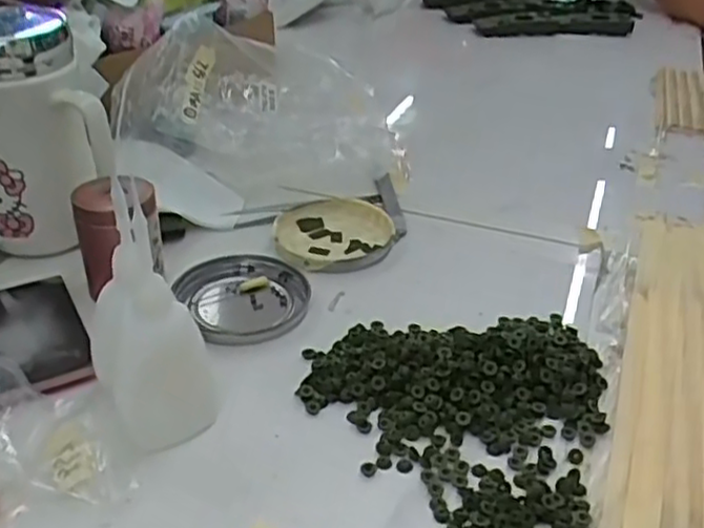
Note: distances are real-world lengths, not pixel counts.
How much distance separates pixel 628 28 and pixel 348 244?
27.57 inches

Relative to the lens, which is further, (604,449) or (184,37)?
(184,37)

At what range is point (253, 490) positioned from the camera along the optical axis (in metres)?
0.32

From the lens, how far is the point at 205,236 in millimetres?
505

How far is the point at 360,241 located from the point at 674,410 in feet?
0.73

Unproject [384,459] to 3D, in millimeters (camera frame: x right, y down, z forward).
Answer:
(14, 88, 336)

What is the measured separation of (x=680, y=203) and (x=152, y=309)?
0.42 m

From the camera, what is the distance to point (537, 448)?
13.37 inches

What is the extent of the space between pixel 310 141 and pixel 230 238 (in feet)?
0.39

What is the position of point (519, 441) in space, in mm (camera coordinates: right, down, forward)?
(79, 83, 348)

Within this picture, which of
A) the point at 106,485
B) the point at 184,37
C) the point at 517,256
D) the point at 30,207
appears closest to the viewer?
the point at 106,485

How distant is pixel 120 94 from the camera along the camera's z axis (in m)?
0.54

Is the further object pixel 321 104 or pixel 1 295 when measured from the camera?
pixel 321 104

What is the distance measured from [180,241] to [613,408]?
291mm

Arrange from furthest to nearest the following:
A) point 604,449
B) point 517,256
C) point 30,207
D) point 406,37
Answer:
point 406,37, point 517,256, point 30,207, point 604,449

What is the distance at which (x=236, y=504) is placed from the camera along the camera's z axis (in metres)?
0.31

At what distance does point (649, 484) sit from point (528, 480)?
5.3cm

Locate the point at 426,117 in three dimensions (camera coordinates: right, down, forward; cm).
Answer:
(12.8, -25.5, 128.7)

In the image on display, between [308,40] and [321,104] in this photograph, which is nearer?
[321,104]

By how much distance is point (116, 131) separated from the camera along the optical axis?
21.14 inches

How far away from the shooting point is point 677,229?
0.53 meters

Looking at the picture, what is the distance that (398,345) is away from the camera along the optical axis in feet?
1.26

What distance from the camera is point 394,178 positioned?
1.893ft
